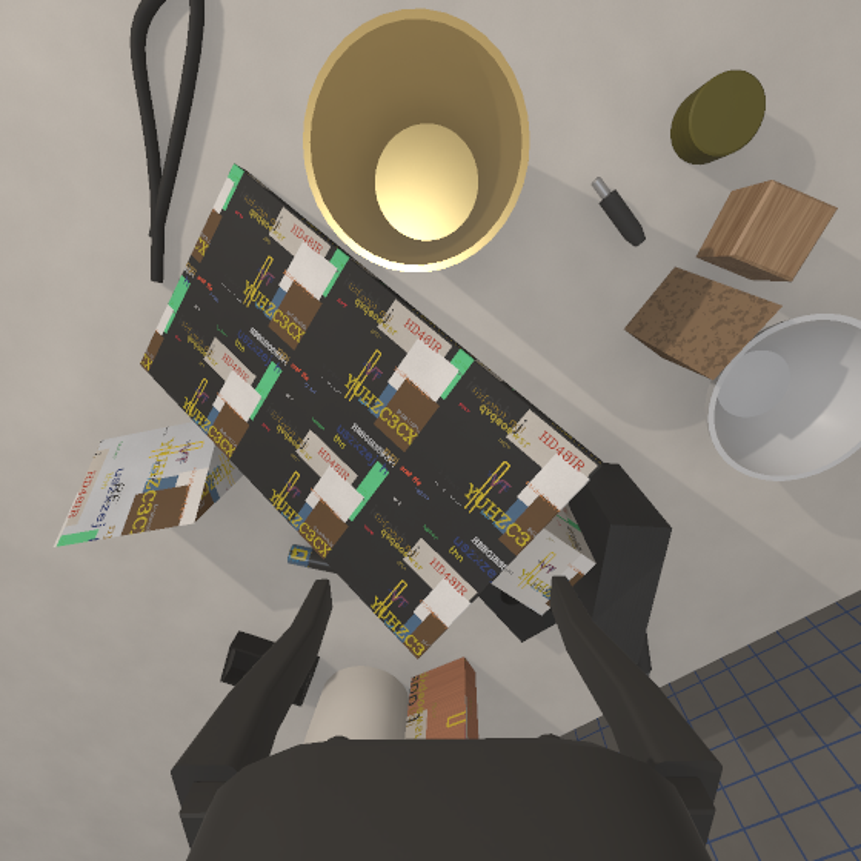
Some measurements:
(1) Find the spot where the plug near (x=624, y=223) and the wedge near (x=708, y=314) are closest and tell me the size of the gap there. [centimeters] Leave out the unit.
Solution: 2.6
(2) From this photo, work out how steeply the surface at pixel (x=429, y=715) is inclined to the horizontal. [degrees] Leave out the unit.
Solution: 90
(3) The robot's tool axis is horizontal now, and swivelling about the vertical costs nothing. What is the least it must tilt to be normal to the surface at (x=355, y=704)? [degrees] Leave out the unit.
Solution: 2
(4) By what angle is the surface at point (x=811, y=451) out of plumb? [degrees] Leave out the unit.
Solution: 25
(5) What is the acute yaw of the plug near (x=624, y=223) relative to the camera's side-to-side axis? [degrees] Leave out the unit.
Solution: 47
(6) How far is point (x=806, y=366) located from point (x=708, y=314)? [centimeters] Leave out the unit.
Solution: 8.0
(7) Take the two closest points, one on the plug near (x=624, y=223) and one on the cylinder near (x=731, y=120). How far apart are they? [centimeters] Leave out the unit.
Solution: 3.4
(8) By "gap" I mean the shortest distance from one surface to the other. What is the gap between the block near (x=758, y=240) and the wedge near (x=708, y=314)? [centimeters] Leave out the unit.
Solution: 1.0
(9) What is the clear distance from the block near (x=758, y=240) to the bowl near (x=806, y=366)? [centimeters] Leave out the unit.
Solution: 1.8
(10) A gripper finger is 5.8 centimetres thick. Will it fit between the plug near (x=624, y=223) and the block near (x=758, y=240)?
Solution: no
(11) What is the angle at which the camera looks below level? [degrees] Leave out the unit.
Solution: 70
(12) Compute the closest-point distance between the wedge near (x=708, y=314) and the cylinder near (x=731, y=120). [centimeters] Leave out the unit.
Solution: 5.1
